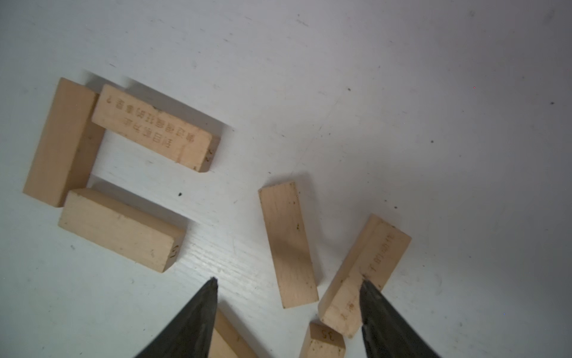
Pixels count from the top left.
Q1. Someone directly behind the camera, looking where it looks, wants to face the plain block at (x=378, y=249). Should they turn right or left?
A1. right

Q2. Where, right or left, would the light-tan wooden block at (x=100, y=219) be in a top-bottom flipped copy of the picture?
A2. left

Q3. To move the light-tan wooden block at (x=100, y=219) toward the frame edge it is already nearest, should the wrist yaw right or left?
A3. right

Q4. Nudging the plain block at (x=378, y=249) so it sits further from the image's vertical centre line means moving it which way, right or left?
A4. right

